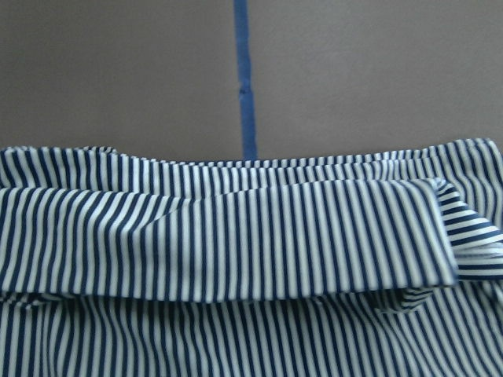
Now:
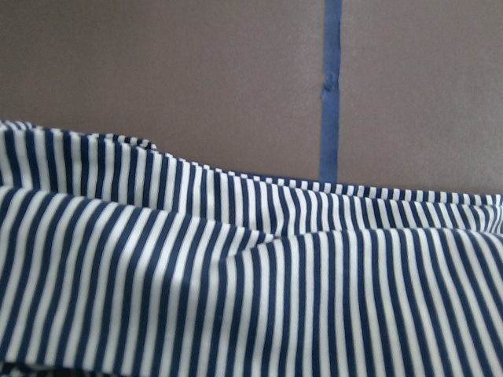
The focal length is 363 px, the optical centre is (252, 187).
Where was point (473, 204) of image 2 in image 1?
[364, 161]
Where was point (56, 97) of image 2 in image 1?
[50, 128]
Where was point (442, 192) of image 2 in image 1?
[338, 156]
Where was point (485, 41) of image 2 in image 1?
[370, 35]
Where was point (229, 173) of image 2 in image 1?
[170, 162]
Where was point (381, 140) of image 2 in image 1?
[288, 124]
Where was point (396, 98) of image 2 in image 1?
[298, 91]
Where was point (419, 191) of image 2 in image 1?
[322, 158]
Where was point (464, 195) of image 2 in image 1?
[357, 156]
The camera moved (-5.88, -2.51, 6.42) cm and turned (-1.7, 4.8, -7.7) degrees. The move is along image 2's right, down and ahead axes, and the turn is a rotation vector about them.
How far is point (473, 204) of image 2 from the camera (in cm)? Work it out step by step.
In image 1: (364, 161)
Lens distortion: small
Without the rotation = (364, 161) rotated by (1.7, -4.8, 7.7) degrees = (335, 164)
Disparity in x = 335 − 473 = -138 px
Pixels from centre = 335 − 252 = 83 px
Depth = (focal length × move right − pixels from centre × move ahead) / disparity = (363 × (-5.88) − 83 × 6.42) / (-138) = (-2134.44 − 532.86) / (-138) = -2667.3 / (-138) = 19.3 cm
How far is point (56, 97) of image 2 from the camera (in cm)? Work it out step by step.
In image 1: (50, 128)
Lens distortion: small
Without the rotation = (50, 128) rotated by (1.7, -4.8, 7.7) degrees = (18, 83)
Disparity in x = 18 − 56 = -38 px
Pixels from centre = 18 − 252 = -234 px
Depth = (focal length × move right − pixels from centre × move ahead) / disparity = (363 × (-5.88) − (-234) × 6.42) / (-38) = (-2134.44 − (-1502.28)) / (-38) = -632.16 / (-38) = 16.6 cm
